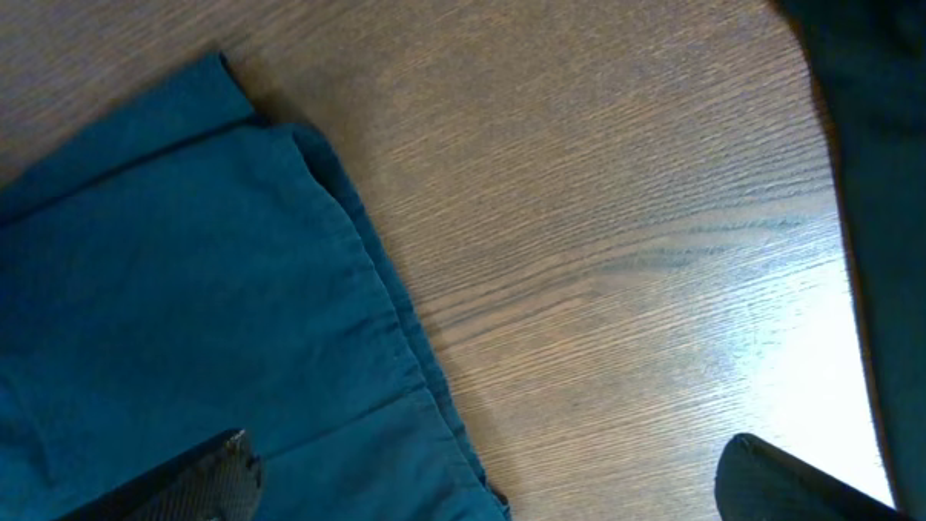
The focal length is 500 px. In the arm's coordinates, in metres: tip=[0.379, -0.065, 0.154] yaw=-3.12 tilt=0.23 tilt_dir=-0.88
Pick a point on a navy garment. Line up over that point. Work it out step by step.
Navy garment: at (206, 308)
Where the gripper would land: (536, 265)
Gap right in the image ≈ -0.191 m
Gap up in the image ≈ -0.033 m
Image right, in the arm's axes = (cos(yaw), sin(yaw)) = (cos(-3.12), sin(-3.12)) = (-1.000, -0.022)
Image up, in the arm's axes = (-sin(yaw), cos(yaw)) = (0.022, -1.000)
Move = gap right * image right + gap up * image up = -0.191 * (-1.000, -0.022) + (-0.033) * (0.022, -1.000) = (0.190, 0.037) m
Target = tip + move = (0.379, -0.065) + (0.190, 0.037) = (0.569, -0.028) m
Distance to move = sqrt(0.190^2 + 0.037^2) = 0.194 m
Lined up before the move (within 0.02 m)? 0.194 >= 0.02, so no
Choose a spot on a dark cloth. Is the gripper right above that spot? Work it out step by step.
Dark cloth: at (892, 48)
Where the gripper would land: (536, 265)
Gap right in the image ≈ 0.140 m
Gap up in the image ≈ 0.096 m
Image right, in the arm's axes = (cos(yaw), sin(yaw)) = (cos(-3.12), sin(-3.12)) = (-1.000, -0.022)
Image up, in the arm's axes = (-sin(yaw), cos(yaw)) = (0.022, -1.000)
Move = gap right * image right + gap up * image up = 0.140 * (-1.000, -0.022) + 0.096 * (0.022, -1.000) = (-0.138, -0.099) m
Target = tip + move = (0.379, -0.065) + (-0.138, -0.099) = (0.241, -0.164) m
Distance to move = sqrt((-0.138)^2 + (-0.099)^2) = 0.170 m
Lined up (within 0.02 m)? 0.170 >= 0.02, so no
